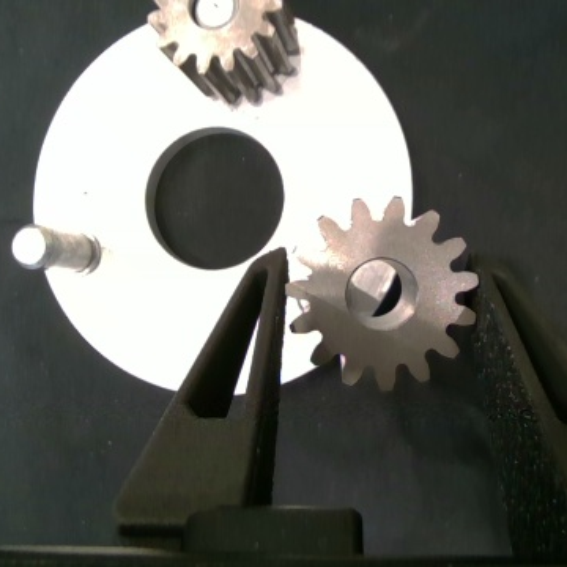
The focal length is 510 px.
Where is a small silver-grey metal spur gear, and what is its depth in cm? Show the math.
Location: (400, 266)
Edge pixels: (342, 372), (426, 213)
Apparent size = sqrt((426 - 342)**2 + (372 - 213)**2) = 180 px
Real size ~ 3.8 cm
Distance = focal length * real size / apparent size = 510 * 3.8 / 180 = 10.8 cm
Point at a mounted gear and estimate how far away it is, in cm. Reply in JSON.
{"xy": [229, 38], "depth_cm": 14.9}
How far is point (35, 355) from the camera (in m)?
0.19
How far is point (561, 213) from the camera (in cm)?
17.3
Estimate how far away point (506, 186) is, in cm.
17.5
